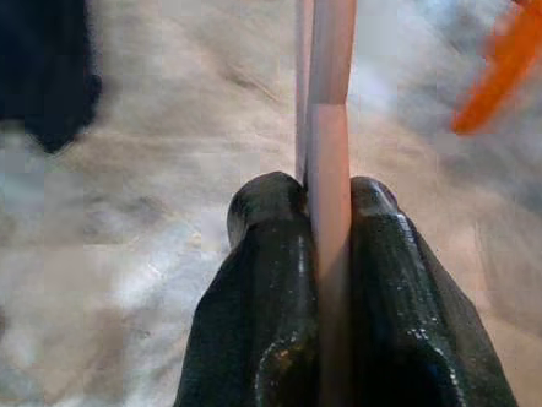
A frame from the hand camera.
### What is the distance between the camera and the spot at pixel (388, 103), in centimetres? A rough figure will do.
It's roughly 99 cm from the lens.

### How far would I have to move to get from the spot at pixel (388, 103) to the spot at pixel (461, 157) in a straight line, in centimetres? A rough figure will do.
Just about 18 cm.

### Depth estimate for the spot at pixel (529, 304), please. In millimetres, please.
The camera is 860 mm from the spot at pixel (529, 304).

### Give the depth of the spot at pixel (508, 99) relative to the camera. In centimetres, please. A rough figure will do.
Looks like 91 cm.

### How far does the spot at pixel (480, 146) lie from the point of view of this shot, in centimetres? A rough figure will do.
Somewhere near 98 cm.

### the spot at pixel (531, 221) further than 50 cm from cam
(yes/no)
yes

